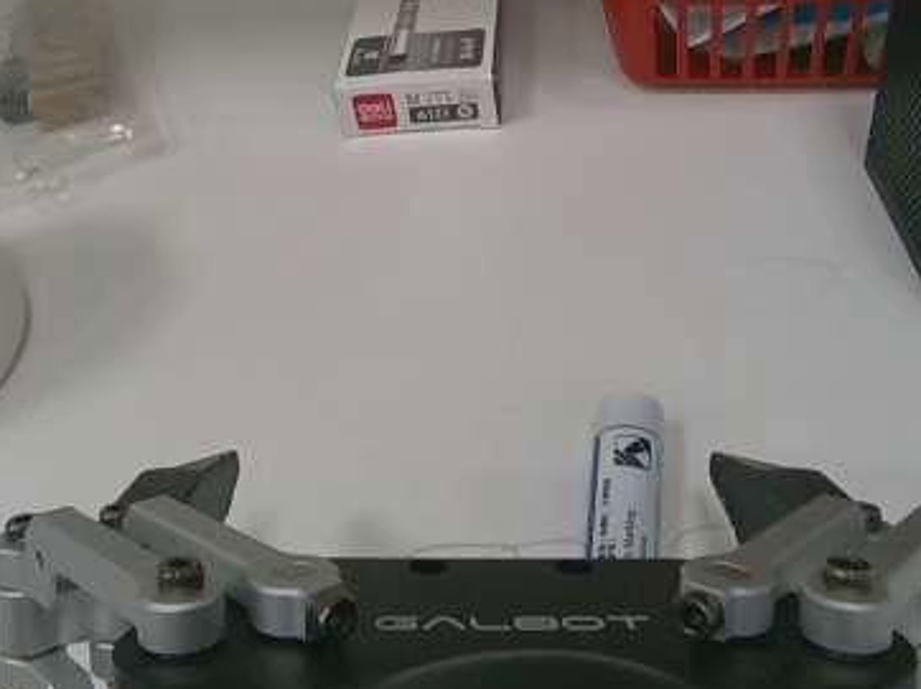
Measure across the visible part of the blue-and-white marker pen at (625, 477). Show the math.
Actual size ≈ 1.6 cm
Edges: (591, 477), (662, 477)
Size in the image = 662 - 591 = 71 px
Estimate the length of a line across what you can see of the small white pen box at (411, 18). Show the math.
Actual size ≈ 5.8 cm
Edges: (351, 17), (496, 20)
Size in the image = √((496 - 351)² + (20 - 17)²) = 145 px
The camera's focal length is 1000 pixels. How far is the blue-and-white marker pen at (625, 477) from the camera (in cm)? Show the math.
Distance from the camera = focal length × actual size / size in the image = 1000 × 1.6 / 71 = 22.5 cm
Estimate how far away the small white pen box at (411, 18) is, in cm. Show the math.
Distance from the camera = focal length × actual size / size in the image = 1000 × 5.8 / 145 = 40.0 cm
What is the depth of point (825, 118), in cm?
33.4
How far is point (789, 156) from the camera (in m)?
0.322
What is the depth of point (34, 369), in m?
0.300
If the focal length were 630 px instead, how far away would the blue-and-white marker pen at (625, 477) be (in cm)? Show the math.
Distance from the camera = focal length × actual size / size in the image = 630 × 1.6 / 71 = 14.2 cm
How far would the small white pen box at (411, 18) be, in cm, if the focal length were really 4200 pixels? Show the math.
Distance from the camera = focal length × actual size / size in the image = 4200 × 5.8 / 145 = 168.0 cm
